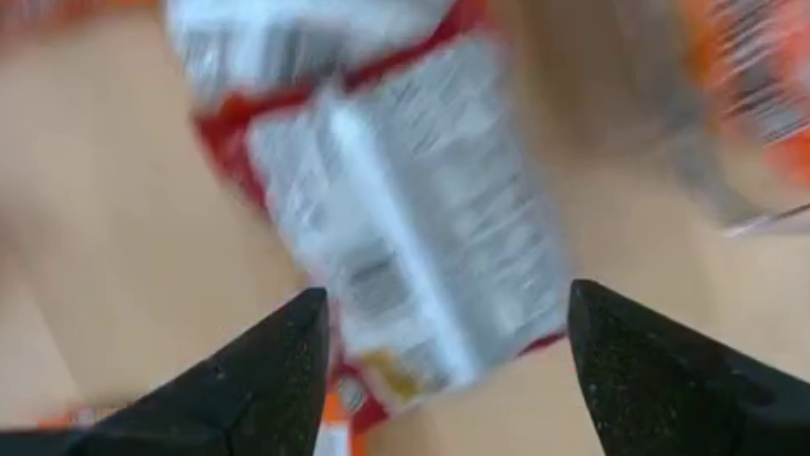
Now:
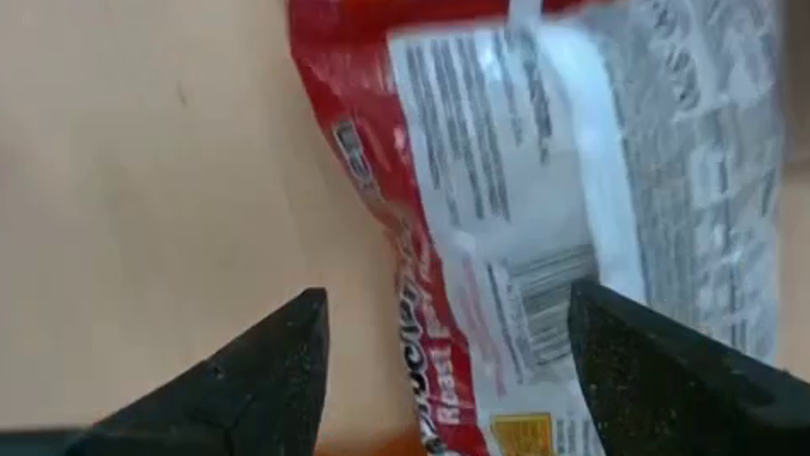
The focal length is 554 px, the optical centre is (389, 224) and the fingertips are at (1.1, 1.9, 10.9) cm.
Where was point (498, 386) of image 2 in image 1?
[356, 331]
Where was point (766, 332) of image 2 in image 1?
[542, 274]
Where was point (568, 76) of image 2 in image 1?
[350, 136]
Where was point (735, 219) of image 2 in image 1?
[484, 210]
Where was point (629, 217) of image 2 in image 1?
[407, 217]
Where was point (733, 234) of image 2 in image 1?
[481, 222]
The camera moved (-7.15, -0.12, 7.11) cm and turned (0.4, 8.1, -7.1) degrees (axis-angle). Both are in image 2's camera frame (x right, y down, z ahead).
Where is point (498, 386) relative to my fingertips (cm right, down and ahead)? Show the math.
Match in image 1: (356, 331)
Lens distortion: small
Corrected for the turn = (356, 331) rotated by (-0.4, -8.1, 7.1) degrees = (263, 327)
Shift in x = 263 - 498 = -235 px
Pixels from centre = 263 - 389 = -126 px
Depth = (focal length × move right - pixels from centre × move ahead) / shift = (554 × (-7.15) - (-126) × 7.11) / (-235) = (-3961.1 - (-895.86)) / (-235) = -3065.24 / (-235) = 13.0 cm
Right of the camera = (x - centre x) × depth / focal length = (498 - 389) × 13.0 / 554 = 2.6 cm
Down from the camera = (y - centre y) × depth / focal length = (386 - 224) × 13.0 / 554 = 3.8 cm
Offset = (right, down, depth) - fingertips = (2.6, 3.8, 13.0) - (1.1, 1.9, 10.9) = (1.5, 1.9, 2.1) cm
Between the fingers? no
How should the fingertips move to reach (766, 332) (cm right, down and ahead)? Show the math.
Match in image 1: (542, 274)
Lens distortion: small
Corrected for the turn = (542, 274) rotated by (-0.4, -8.1, 7.1) degrees = (453, 290)
Shift in x = 453 - 766 = -313 px
Pixels from centre = 453 - 389 = 64 px
Depth = (focal length × move right - pixels from centre × move ahead) / shift = (554 × (-7.15) - 64 × 7.11) / (-313) = (-3961.1 - 455.04) / (-313) = -4416.14 / (-313) = 14.1 cm
Right of the camera = (x - centre x) × depth / focal length = (766 - 389) × 14.1 / 554 = 9.6 cm
Down from the camera = (y - centre y) × depth / focal length = (332 - 224) × 14.1 / 554 = 2.7 cm
Offset = (right, down, depth) - fingertips = (9.6, 2.7, 14.1) - (1.1, 1.9, 10.9) = (8.5, 0.8, 3.2) cm
Between the fingers? no
